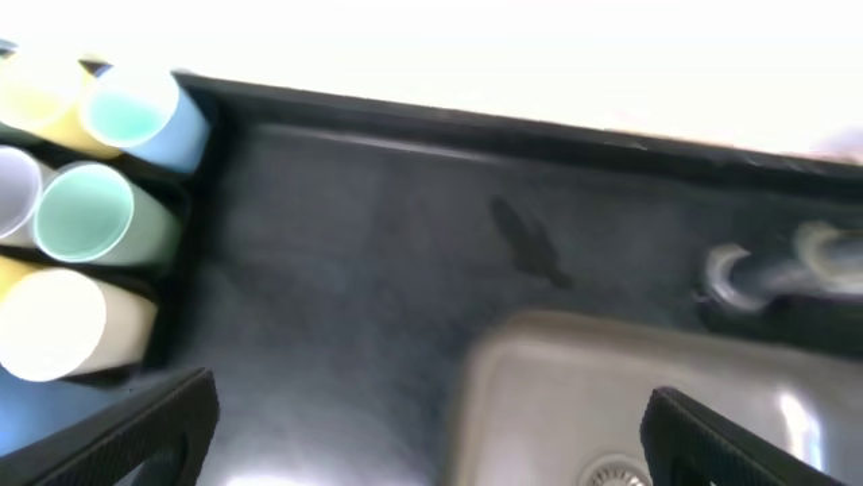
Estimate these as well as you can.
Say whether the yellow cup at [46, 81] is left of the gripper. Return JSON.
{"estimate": true}
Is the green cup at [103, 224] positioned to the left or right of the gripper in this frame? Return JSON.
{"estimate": "left"}
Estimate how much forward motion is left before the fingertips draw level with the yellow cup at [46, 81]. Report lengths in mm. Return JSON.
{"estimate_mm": 309}
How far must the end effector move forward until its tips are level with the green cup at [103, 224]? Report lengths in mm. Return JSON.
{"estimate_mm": 235}
